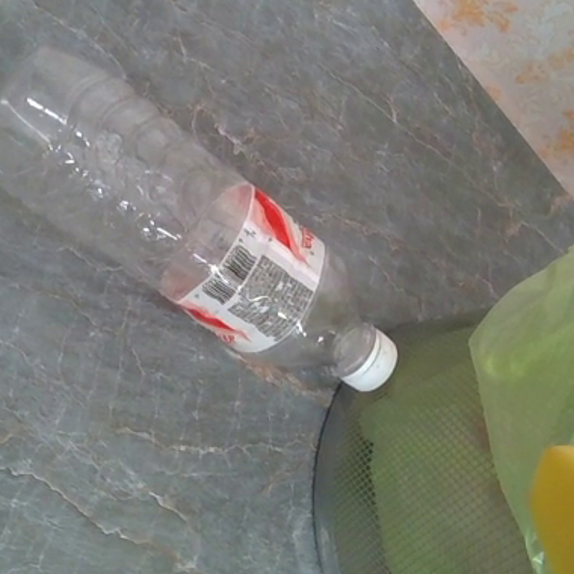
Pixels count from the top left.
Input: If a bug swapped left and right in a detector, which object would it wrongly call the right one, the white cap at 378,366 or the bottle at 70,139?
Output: the bottle
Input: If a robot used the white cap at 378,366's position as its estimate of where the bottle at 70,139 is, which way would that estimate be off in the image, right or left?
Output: right
